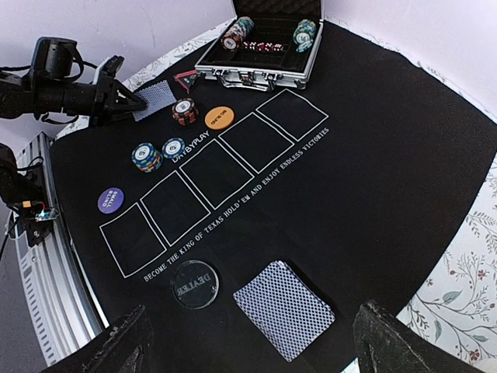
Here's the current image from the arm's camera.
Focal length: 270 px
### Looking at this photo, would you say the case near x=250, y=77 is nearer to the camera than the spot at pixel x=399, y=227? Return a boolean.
False

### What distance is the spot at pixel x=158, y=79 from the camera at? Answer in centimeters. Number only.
50.7

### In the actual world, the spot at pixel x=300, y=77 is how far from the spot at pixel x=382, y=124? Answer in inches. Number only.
5.9

